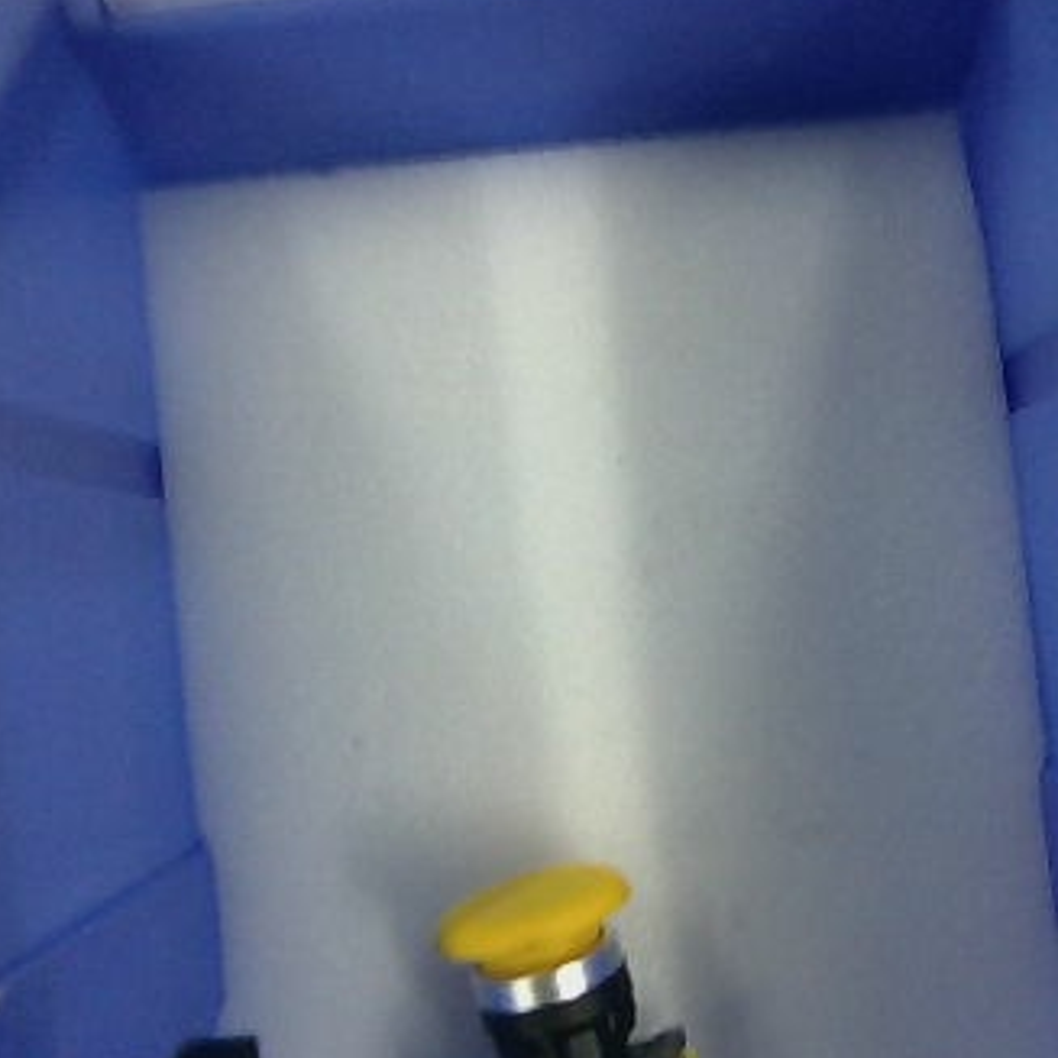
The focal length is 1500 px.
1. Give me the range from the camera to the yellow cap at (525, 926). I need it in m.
0.277m
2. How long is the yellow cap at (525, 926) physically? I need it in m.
0.036m
